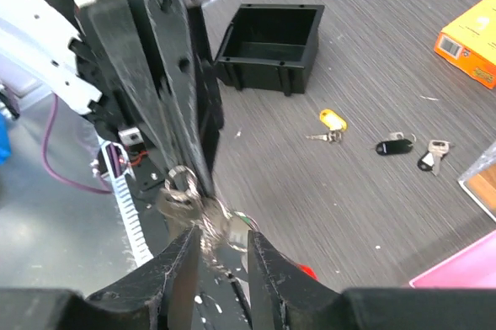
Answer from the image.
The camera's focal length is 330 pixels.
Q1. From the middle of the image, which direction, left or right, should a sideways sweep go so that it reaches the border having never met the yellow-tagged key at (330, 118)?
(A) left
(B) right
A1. A

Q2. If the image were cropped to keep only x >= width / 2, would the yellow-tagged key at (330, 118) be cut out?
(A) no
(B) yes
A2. A

